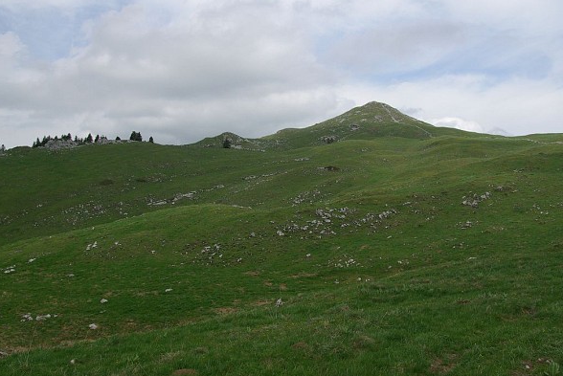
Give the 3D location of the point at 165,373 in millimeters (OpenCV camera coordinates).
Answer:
(-3622, 5765, 12287)

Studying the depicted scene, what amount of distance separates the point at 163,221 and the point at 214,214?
20.3 ft

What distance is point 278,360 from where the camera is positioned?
12.9m

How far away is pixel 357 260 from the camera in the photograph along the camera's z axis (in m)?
31.1

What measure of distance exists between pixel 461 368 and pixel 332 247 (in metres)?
22.7

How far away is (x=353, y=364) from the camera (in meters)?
12.3

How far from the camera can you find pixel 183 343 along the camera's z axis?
15.5 meters

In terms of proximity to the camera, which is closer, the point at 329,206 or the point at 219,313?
the point at 219,313

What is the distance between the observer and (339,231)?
124 feet

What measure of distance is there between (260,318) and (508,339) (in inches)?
396

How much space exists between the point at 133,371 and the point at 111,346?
446 cm

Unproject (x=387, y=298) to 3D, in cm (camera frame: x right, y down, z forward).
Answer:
(517, 544, 1981)

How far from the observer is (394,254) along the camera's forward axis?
104ft

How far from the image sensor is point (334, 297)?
21.5 m

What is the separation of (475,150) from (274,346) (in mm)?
78664

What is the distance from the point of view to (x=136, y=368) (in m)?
12.5

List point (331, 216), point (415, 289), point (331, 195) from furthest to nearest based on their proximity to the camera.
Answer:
point (331, 195)
point (331, 216)
point (415, 289)

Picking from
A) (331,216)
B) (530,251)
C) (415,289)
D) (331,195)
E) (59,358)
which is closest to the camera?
(59,358)

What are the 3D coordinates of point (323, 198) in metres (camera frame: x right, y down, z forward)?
(6.34, 1.62, 60.80)

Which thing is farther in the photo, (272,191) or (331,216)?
(272,191)

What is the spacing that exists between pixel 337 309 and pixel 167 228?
2913 cm

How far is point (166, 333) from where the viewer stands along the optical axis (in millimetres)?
17513

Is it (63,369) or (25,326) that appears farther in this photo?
(25,326)
